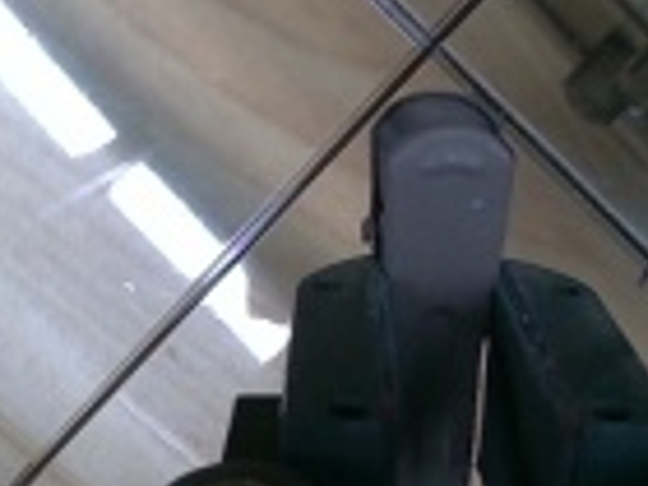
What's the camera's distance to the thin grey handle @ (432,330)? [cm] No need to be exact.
10 cm.

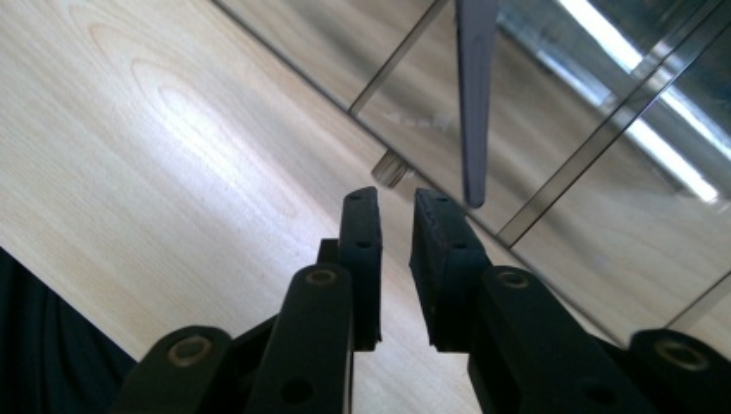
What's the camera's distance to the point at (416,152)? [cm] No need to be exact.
21 cm.

